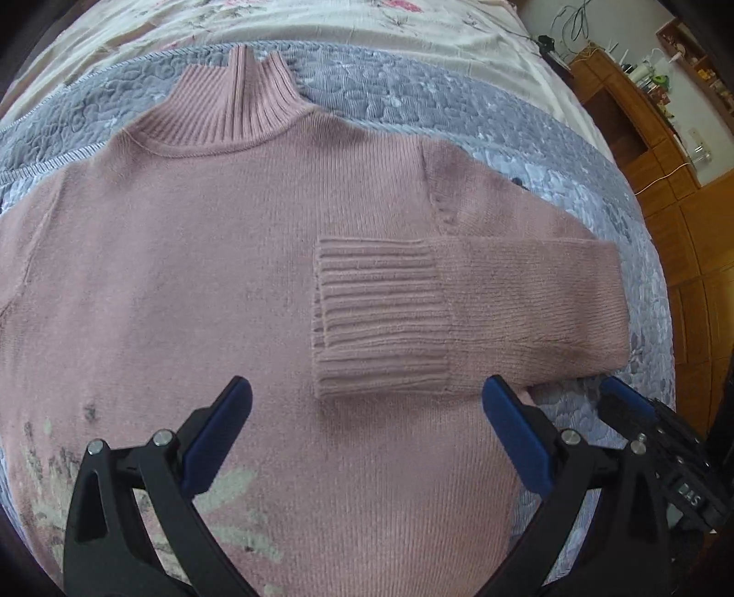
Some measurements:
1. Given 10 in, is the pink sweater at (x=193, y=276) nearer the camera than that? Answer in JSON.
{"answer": true}
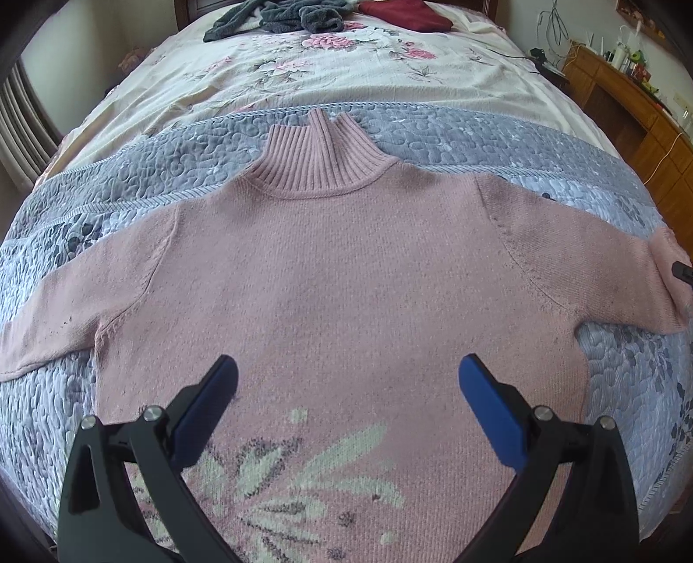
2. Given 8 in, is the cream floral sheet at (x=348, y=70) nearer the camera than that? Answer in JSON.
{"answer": false}
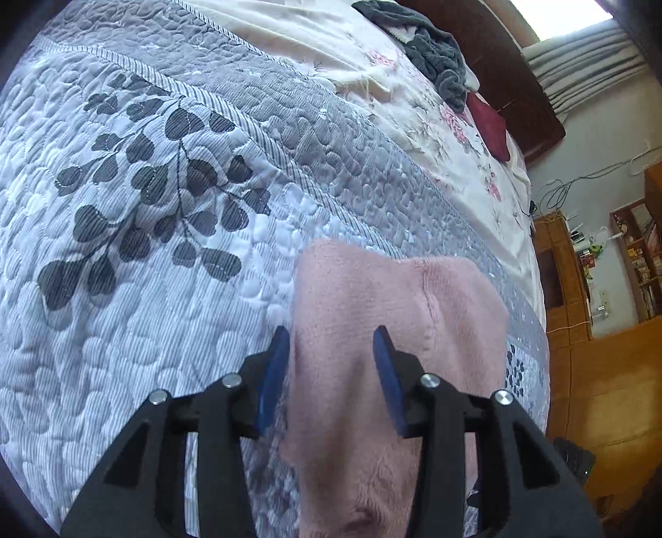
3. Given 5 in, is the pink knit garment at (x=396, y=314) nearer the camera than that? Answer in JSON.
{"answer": false}
